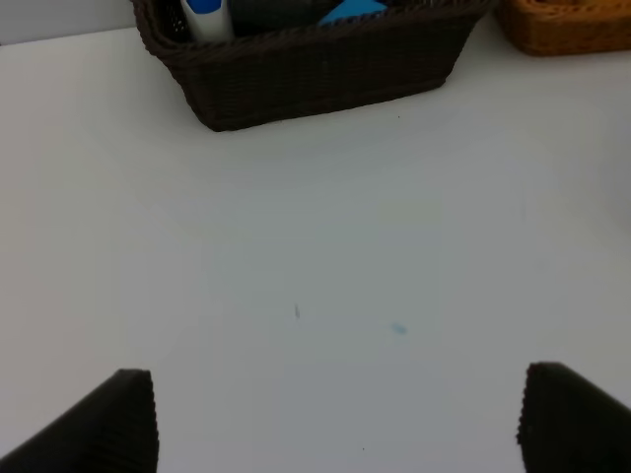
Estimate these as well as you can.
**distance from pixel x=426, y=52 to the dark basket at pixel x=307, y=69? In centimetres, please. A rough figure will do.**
10 cm.

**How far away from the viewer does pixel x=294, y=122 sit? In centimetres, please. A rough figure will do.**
53 cm.

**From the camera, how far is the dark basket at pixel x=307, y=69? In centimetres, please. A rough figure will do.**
48 cm.

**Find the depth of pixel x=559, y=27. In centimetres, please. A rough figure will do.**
54 cm.

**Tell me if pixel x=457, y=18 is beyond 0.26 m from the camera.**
Yes.

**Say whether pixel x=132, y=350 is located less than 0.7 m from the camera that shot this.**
Yes.

